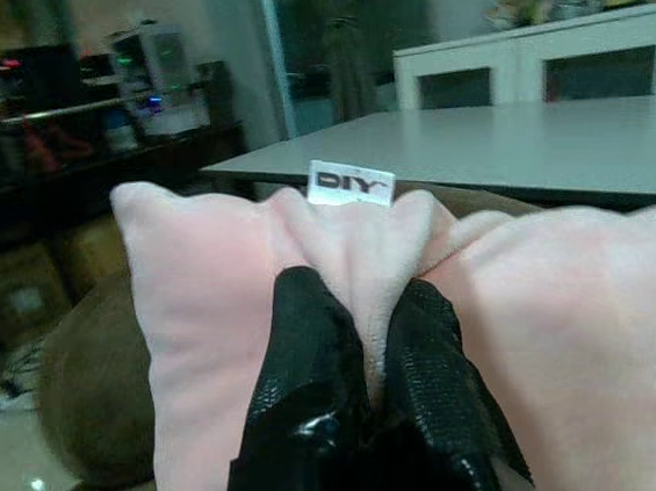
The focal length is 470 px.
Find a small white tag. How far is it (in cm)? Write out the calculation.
Location: (336, 183)
Opposite edges: (309, 181), (392, 192)
Size in the image = sqrt((392 - 309)^2 + (192 - 181)^2) = 84 px
Physical size: about 2.5 cm
Distance = focal length * physical size / size in the image = 470 * 2.5 / 84 = 14.0 cm
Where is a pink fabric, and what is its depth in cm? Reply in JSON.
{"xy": [572, 298], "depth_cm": 10.6}
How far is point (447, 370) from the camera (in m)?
0.064
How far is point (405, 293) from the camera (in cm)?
8.2
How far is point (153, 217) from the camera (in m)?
0.133
